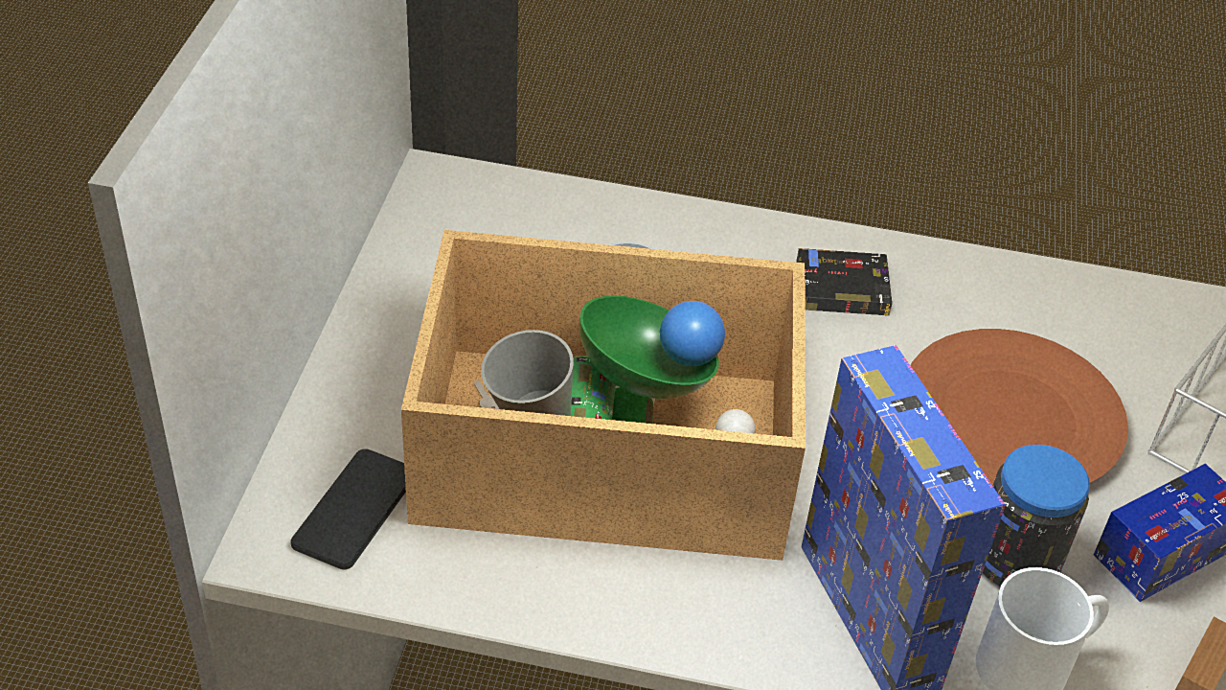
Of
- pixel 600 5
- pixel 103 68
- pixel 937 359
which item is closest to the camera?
pixel 937 359

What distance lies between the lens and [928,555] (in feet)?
4.518

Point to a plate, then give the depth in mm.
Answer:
(1023, 398), 1813 mm

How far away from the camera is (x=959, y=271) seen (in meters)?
1.965

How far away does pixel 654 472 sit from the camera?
1.562 metres

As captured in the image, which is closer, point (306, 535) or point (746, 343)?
point (306, 535)

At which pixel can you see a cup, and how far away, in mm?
(530, 373), 1635 mm

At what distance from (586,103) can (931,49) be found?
86.2 cm

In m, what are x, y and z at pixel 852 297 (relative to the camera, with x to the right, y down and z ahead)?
(0.278, -0.055, 1.891)

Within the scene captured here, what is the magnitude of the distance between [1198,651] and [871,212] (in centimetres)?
196.7

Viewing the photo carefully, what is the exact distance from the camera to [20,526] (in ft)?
8.976

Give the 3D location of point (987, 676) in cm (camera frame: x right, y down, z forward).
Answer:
(35.4, 31.2, 153.6)

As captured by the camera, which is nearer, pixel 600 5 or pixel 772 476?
pixel 772 476

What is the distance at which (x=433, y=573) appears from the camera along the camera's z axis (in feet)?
5.268

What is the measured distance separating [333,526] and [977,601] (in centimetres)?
64.5

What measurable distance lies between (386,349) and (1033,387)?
725 millimetres

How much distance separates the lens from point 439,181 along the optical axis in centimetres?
203.5

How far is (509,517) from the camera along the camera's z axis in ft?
5.340

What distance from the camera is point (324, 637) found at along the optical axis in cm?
209.2
